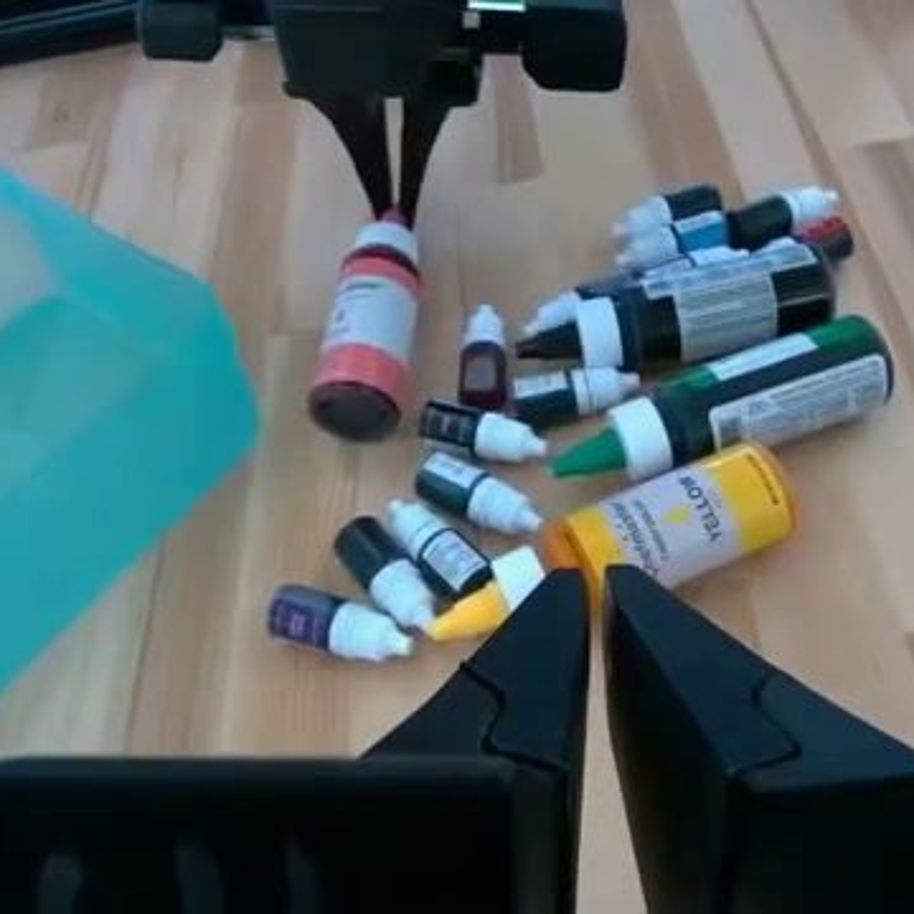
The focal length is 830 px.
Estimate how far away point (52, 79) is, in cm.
52.5
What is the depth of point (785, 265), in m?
0.303
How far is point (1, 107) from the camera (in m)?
0.515
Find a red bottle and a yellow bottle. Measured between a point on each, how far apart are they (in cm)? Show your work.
Red bottle: pixel (481, 384), depth ≈ 31.2 cm
Yellow bottle: pixel (707, 511), depth ≈ 25.3 cm
Offset in the image plane ≈ 8.5 cm
Depth offset = 31.2 − 25.3 = 5.9 cm
Total distance = √(offset in the image plane² + depth offset²) = √(8.5² + 5.9²) = 10.3 cm
